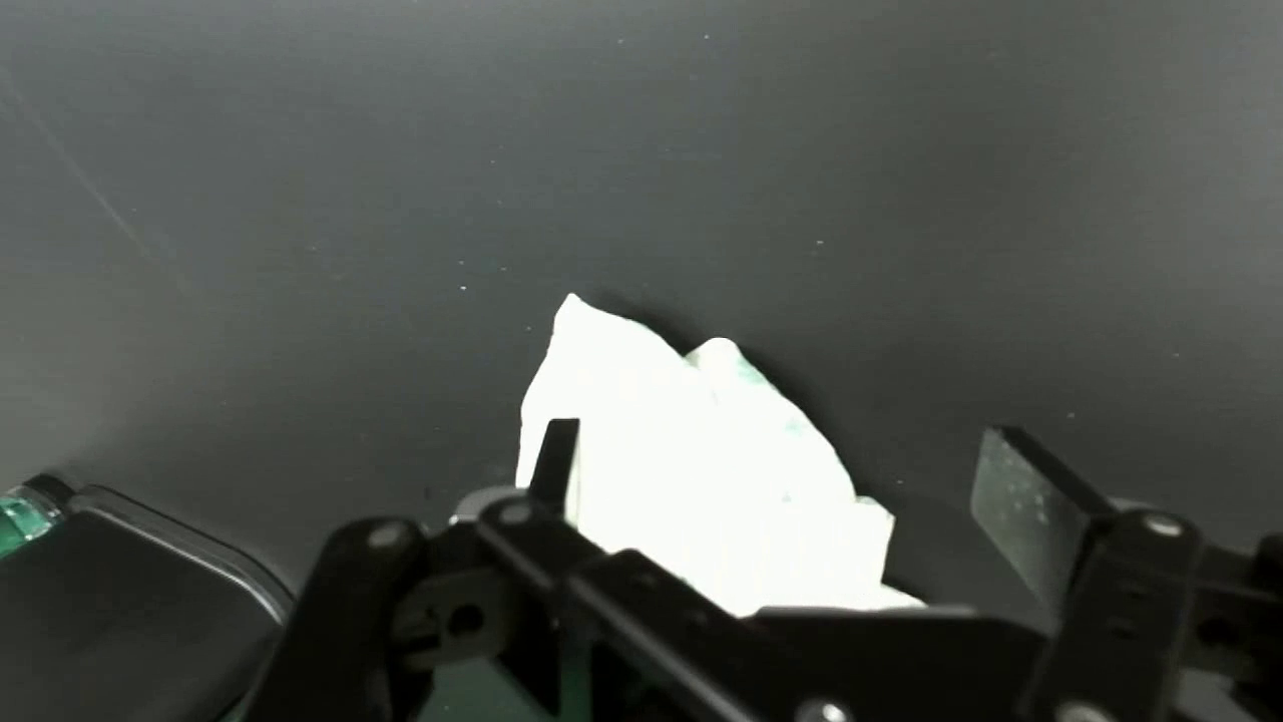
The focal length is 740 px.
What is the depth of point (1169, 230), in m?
0.238
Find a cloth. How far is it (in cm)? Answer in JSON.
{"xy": [710, 482], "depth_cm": 32.1}
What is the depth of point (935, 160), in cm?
25.6
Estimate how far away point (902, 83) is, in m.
0.250
